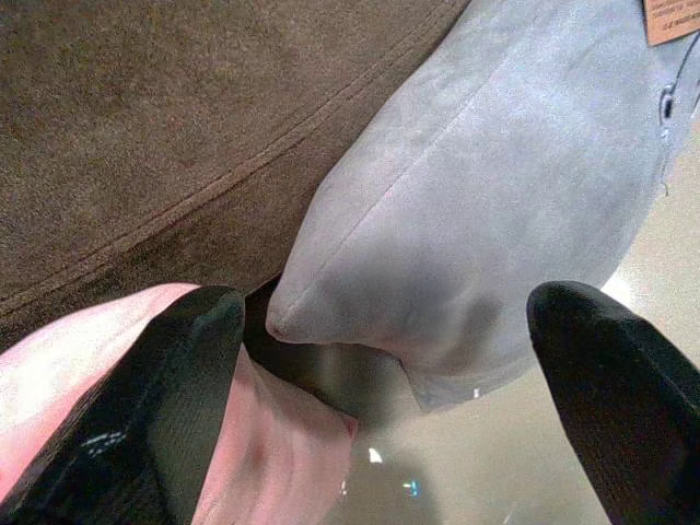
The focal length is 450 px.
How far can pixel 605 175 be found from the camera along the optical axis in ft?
0.546

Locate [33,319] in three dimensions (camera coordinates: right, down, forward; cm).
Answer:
(-11.3, 2.0, 15.8)

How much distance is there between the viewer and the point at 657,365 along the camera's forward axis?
0.066 metres

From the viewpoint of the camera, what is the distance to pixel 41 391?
12.4cm

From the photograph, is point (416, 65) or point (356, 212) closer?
point (356, 212)

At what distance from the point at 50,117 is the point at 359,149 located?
0.107 meters

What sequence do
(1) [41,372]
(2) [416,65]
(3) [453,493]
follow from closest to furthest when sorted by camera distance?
(1) [41,372] < (2) [416,65] < (3) [453,493]

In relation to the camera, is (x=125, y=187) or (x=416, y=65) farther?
(x=416, y=65)

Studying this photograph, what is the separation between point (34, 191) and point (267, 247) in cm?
8.8

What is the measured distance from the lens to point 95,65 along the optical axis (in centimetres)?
14.8

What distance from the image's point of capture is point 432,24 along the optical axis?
0.610ft

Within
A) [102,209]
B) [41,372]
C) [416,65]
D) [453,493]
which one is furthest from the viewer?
[453,493]

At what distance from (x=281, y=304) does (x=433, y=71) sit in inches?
4.37

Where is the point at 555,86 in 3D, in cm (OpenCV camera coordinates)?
(7.1, -6.2, 15.6)

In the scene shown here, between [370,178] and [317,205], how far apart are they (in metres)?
0.025

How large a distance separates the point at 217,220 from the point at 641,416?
151 mm

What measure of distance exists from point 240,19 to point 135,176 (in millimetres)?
67

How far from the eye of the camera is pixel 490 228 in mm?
153

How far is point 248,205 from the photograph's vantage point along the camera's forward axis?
0.180m

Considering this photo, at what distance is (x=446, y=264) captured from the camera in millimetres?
153

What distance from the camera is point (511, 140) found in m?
0.153

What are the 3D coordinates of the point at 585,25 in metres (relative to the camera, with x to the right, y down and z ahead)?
(0.084, -0.085, 0.159)
